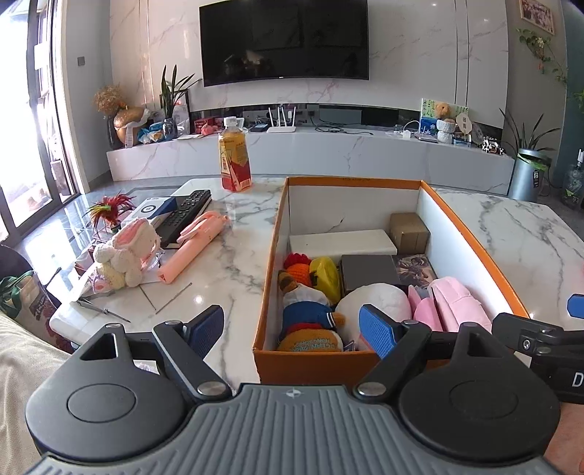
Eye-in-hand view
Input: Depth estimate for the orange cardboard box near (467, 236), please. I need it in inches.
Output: 10.2 in.
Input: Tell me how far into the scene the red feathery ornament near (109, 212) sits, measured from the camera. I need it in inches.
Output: 24.2 in.
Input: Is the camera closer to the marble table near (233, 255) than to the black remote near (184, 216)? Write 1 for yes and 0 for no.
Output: 1
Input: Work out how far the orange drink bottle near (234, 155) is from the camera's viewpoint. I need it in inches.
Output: 23.8 in.
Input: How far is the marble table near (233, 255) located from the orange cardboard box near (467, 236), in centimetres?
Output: 33.8 cm.
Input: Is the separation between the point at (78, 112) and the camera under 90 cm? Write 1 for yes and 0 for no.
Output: 0
